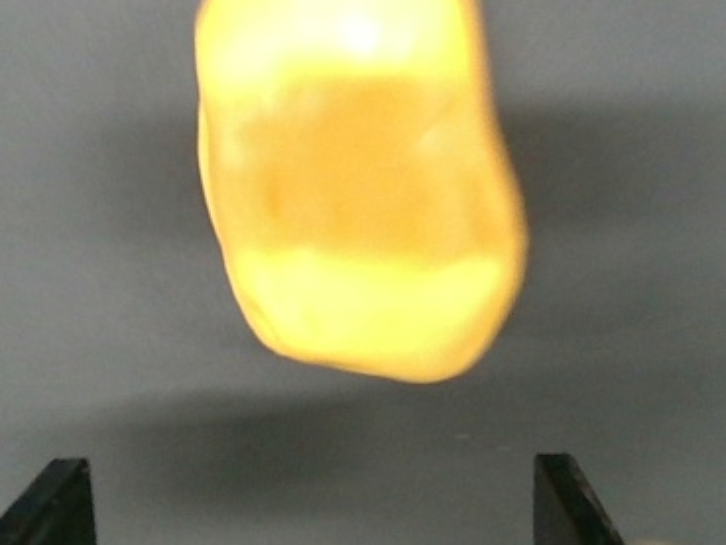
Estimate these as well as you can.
> Depth reading at the potato @ x=359, y=140?
A: 0.273 m B: 0.132 m
B
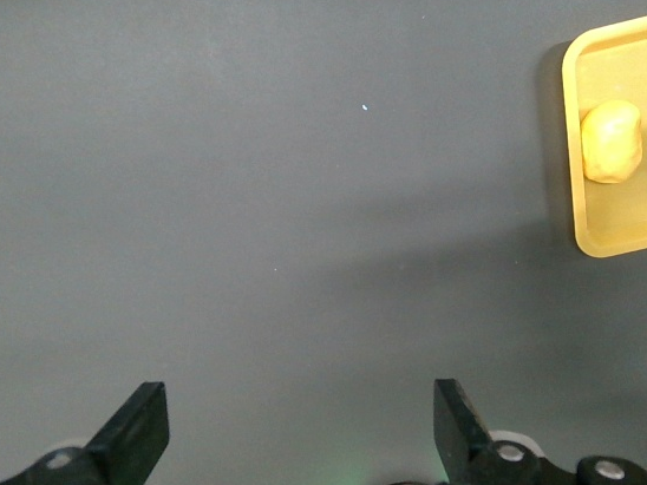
> Depth reading at the potato @ x=613, y=141?
A: 0.049 m B: 0.105 m C: 0.226 m D: 0.487 m
D
